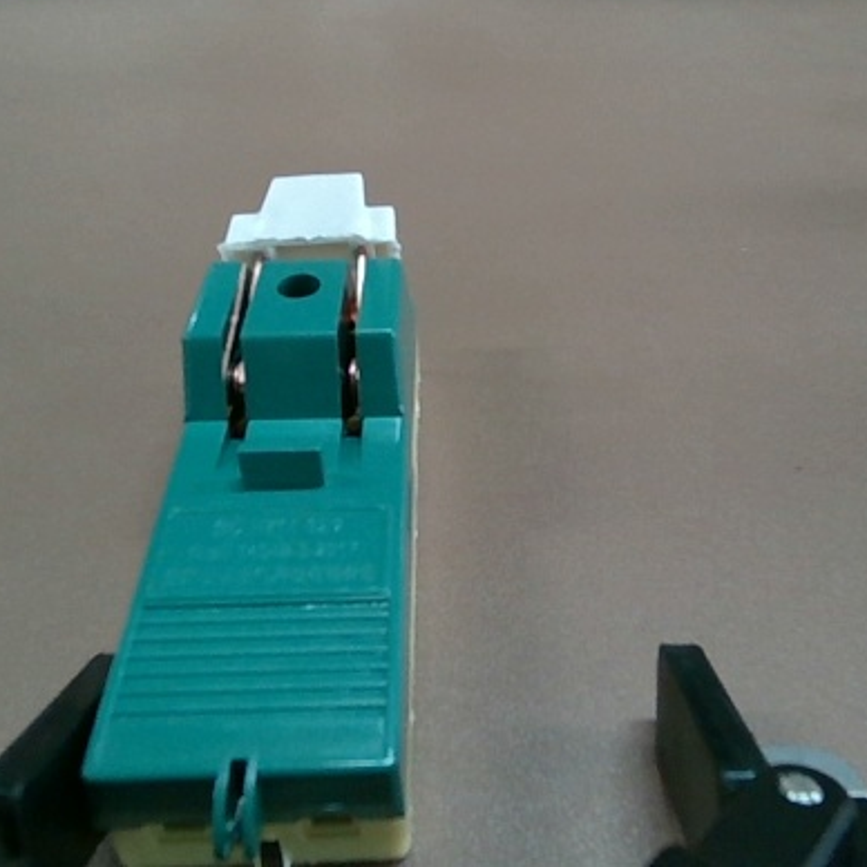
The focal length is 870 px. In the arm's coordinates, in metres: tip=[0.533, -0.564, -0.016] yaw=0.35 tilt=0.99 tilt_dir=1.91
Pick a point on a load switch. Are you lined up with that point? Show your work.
Load switch: pixel (271, 568)
Spot straight below the gripper: (406, 667)
Gap right in the image ≈ -0.021 m
Gap up in the image ≈ -0.004 m
Image right, in the arm's axes = (cos(yaw), sin(yaw)) = (cos(0.35), sin(0.35)) = (0.939, 0.343)
Image up, in the arm's axes = (-sin(yaw), cos(yaw)) = (-0.343, 0.939)
Move = gap right × image right + gap up × image up = -0.021 × (0.939, 0.343) + (-0.004) × (-0.343, 0.939) = (-0.018, -0.011) m
Target = tip + move = (0.533, -0.564) + (-0.018, -0.011) = (0.515, -0.575) m
Length of the move = √((-0.018)² + (-0.011)²) = 0.021 m
Lined up (within 0.02 m)? 0.021 ≥ 0.02, so no
